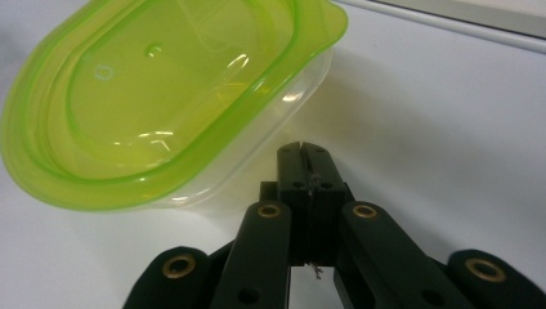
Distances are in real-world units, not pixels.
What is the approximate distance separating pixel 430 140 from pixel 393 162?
0.017 metres

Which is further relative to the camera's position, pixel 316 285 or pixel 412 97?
pixel 412 97

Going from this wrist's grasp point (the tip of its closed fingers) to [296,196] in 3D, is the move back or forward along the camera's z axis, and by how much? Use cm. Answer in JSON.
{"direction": "back", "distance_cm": 3.4}

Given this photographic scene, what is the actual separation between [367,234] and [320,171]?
0.086 ft

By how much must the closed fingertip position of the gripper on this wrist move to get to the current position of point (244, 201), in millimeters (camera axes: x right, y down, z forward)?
(-20, 10, 0)

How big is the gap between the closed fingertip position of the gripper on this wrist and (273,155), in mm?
12

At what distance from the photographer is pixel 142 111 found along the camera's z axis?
0.154 metres

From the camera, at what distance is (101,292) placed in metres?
0.120

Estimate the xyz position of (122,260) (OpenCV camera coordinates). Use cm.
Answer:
(-6.6, 4.7, 12.4)

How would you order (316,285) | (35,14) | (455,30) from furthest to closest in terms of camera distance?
(35,14) > (455,30) > (316,285)

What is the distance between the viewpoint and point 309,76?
132 mm

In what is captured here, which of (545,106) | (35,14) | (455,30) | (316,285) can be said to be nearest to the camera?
(316,285)

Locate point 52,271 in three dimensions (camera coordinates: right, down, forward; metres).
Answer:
(-0.104, 0.055, 0.131)

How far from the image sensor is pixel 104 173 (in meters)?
0.135

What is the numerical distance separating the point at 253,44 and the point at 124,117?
0.273ft

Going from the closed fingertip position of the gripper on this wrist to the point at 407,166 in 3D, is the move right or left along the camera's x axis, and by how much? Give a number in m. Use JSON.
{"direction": "right", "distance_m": 0.044}

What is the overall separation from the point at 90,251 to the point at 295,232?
4.23 inches

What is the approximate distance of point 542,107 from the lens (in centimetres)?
10.5

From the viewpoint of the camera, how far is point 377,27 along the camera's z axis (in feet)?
0.477

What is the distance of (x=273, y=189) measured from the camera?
0.089 metres

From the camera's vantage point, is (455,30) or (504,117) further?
(455,30)

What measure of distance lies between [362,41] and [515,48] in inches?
2.52

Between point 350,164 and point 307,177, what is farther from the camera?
point 350,164

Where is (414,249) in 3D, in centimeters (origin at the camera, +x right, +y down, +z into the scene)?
(3.0, 2.0, 5.9)

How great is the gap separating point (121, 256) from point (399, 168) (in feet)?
0.412

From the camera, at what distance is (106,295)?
0.388 ft

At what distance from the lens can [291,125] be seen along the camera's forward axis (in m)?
0.120
